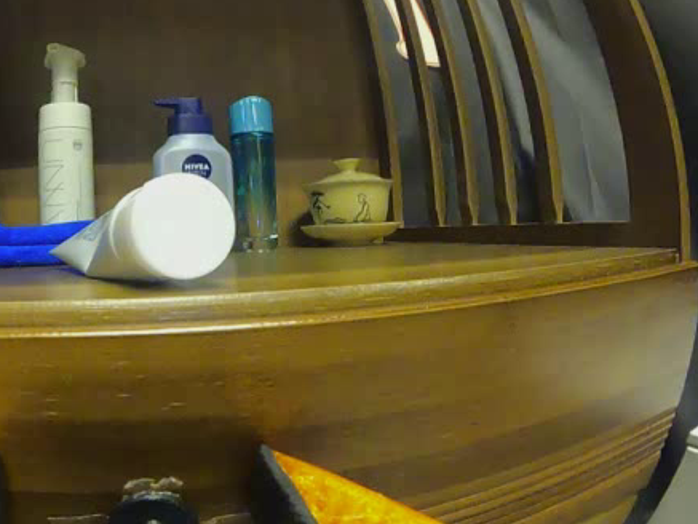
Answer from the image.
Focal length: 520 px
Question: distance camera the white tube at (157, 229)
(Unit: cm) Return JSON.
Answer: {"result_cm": 15.8}

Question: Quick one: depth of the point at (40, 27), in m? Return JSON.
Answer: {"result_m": 0.405}

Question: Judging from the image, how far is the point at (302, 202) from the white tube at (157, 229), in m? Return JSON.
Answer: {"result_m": 0.362}

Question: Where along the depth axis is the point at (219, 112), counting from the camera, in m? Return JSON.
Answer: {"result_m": 0.482}

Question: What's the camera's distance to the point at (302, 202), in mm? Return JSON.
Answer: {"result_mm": 515}

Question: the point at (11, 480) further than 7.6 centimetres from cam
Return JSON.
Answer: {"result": true}

